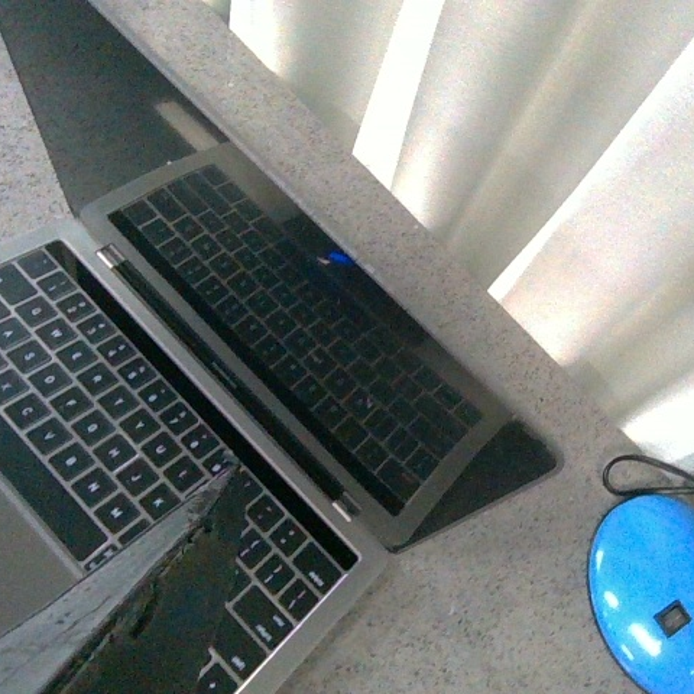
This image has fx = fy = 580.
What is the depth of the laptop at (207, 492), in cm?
34.9
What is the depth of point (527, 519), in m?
0.396
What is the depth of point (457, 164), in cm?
45.3
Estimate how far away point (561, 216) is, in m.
0.393
